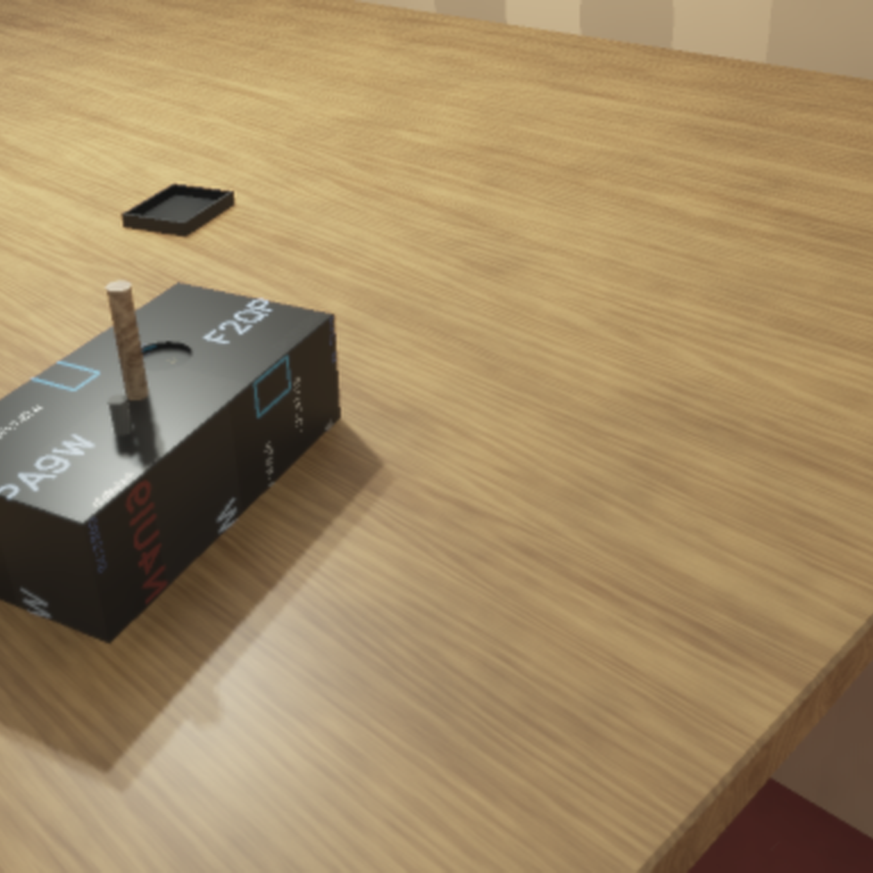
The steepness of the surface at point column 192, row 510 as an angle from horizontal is 90 degrees.
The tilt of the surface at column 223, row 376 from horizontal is 0 degrees.
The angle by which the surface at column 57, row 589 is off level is 90 degrees.
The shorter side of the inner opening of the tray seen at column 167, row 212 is 2 inches.
